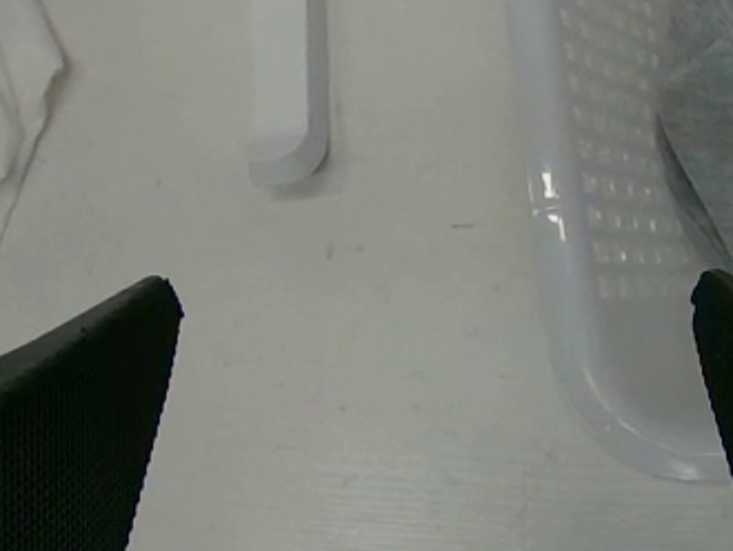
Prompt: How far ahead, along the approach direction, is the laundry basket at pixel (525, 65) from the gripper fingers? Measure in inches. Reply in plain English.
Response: The gripper's remaining advance to be level with the laundry basket at pixel (525, 65) is 4 inches.

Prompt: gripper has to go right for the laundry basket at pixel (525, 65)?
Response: yes

